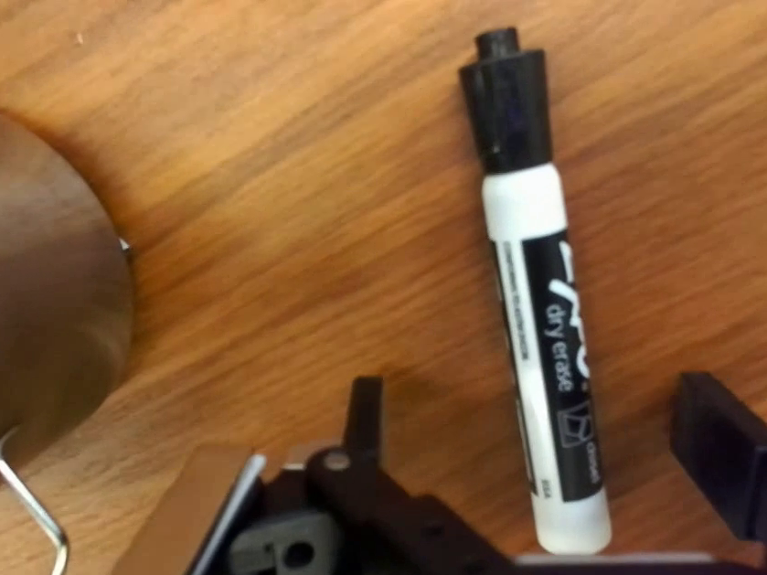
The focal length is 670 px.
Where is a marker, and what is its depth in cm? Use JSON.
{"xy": [542, 338], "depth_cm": 15.1}
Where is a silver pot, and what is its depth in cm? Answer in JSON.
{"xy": [46, 275], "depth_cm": 13.7}
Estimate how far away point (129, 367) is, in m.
0.178
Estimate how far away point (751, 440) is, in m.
0.124
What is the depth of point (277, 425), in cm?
17.9
